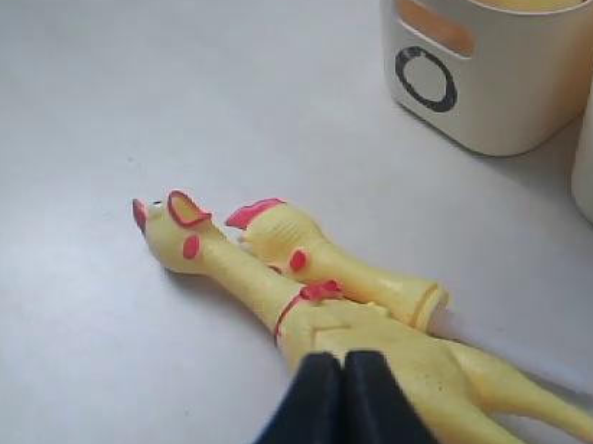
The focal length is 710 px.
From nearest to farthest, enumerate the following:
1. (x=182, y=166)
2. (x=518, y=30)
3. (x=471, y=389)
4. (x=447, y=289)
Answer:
(x=471, y=389) → (x=518, y=30) → (x=447, y=289) → (x=182, y=166)

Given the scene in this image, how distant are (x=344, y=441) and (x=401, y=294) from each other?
1.177 ft

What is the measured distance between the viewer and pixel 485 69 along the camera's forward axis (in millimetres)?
480

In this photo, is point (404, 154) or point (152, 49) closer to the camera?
point (404, 154)

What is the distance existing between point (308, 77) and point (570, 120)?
229mm

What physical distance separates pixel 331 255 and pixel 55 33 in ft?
1.33

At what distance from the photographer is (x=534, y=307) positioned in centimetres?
46.7

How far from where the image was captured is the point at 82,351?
48.3 centimetres

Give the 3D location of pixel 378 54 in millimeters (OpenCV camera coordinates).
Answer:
(76, -155, 649)

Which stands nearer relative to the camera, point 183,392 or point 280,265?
point 183,392

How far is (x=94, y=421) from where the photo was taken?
0.45 meters

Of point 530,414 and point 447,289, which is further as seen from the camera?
point 447,289

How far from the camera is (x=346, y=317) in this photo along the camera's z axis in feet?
1.35

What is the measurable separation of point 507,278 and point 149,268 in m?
0.25

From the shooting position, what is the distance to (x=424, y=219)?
1.716 ft

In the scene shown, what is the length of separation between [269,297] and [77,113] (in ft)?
0.96

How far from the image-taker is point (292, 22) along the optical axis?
690mm

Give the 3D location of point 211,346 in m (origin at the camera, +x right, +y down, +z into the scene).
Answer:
(-0.056, 0.082, 0.474)

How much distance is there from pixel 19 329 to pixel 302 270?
0.20 metres

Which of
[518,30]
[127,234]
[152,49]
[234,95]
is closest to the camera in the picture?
[518,30]

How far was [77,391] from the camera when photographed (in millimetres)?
465

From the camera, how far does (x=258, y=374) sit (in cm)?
45.8

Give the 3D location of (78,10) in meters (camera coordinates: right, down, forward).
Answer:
(-0.218, -0.213, 0.734)
